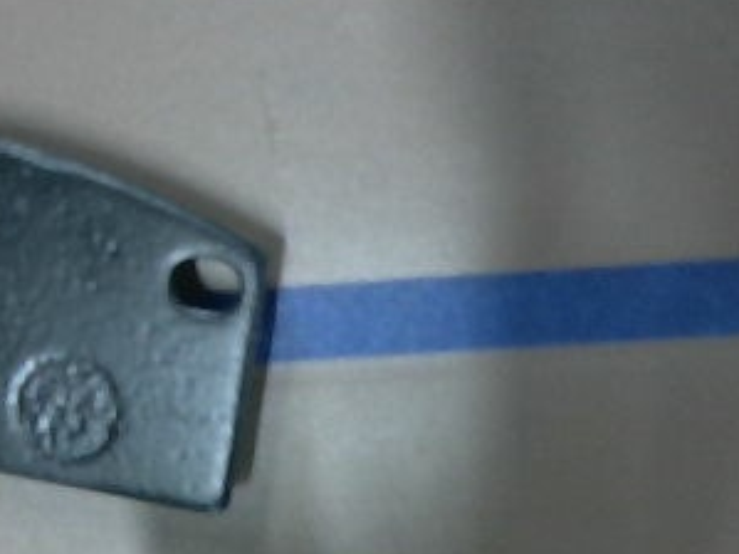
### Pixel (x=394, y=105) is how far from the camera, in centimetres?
Approximately 15.3 centimeters.

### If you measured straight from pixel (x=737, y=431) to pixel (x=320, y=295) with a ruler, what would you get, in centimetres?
Approximately 5.9 centimeters.

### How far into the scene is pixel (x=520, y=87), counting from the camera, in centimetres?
Approximately 15.2 centimeters.

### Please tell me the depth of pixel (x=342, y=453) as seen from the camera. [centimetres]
Approximately 15.7 centimeters.

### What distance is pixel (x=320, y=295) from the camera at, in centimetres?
Approximately 15.6 centimeters.

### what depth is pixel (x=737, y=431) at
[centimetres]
Approximately 15.1 centimeters.

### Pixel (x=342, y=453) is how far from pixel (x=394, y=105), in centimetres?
Approximately 4.7 centimeters.

